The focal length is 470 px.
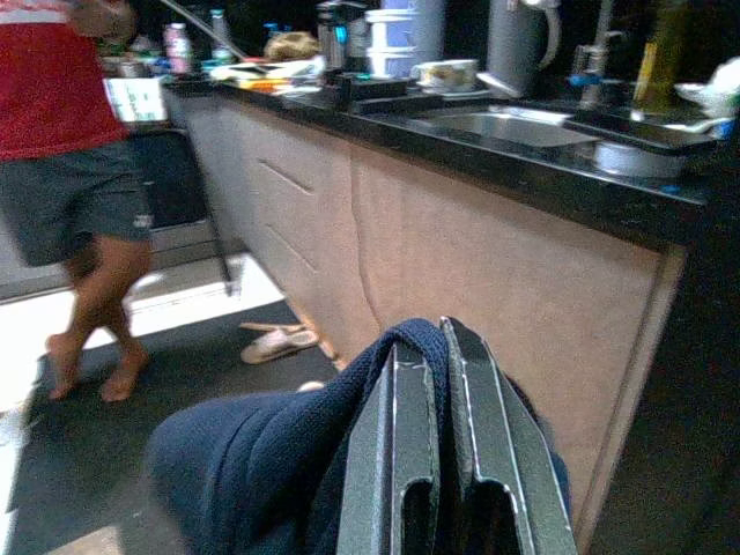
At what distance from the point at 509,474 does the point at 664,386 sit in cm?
56.4

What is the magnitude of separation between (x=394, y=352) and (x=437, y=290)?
0.800m

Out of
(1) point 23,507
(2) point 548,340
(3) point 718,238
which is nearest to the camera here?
(3) point 718,238

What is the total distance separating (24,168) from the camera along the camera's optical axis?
1.084 meters

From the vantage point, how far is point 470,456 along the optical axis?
0.065 meters

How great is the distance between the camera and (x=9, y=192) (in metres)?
1.101

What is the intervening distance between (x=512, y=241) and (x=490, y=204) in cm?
6.6

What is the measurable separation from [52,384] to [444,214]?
1.329m

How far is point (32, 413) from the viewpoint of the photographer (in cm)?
132.3

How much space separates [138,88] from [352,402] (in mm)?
1870

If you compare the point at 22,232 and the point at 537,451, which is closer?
the point at 537,451

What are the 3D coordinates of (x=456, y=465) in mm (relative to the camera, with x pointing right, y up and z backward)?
(12, -28, -70)

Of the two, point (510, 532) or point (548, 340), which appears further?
point (548, 340)

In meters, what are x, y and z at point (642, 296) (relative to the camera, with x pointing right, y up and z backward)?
(0.299, -0.022, -0.528)

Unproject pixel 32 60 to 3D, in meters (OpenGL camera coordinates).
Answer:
(-0.744, 0.470, -1.023)

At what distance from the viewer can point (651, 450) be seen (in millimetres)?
560

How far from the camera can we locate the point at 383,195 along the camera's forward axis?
3.155 ft

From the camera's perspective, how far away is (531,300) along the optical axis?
26.80 inches

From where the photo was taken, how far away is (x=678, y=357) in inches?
19.85

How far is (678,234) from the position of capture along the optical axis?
0.472 metres

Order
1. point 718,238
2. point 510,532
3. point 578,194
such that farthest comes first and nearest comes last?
point 578,194 > point 718,238 > point 510,532

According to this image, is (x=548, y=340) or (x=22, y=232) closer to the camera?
(x=548, y=340)

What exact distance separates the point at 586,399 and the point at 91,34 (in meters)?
1.187
